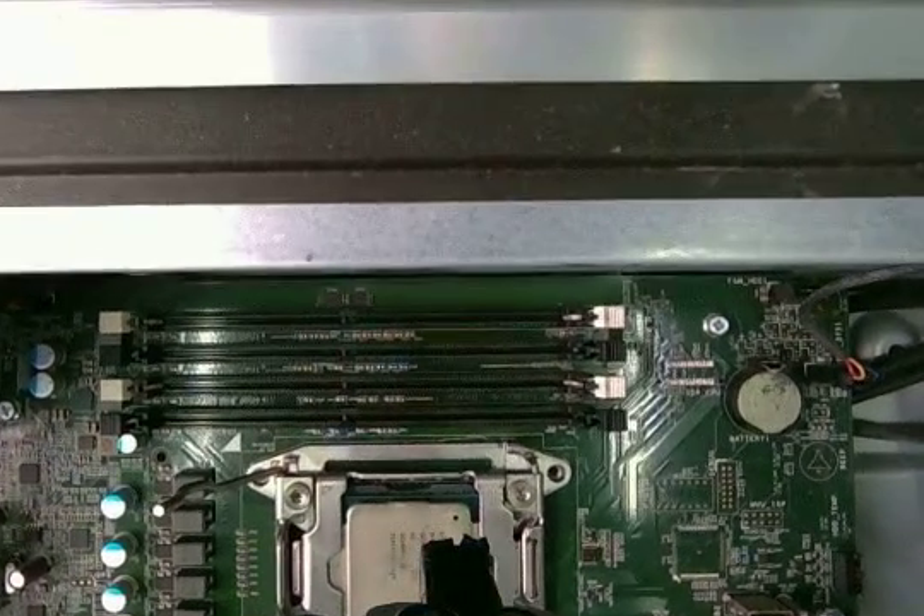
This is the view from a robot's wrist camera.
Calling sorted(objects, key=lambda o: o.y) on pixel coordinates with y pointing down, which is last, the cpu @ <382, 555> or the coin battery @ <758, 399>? The cpu
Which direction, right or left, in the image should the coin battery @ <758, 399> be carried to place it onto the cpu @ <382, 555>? Left
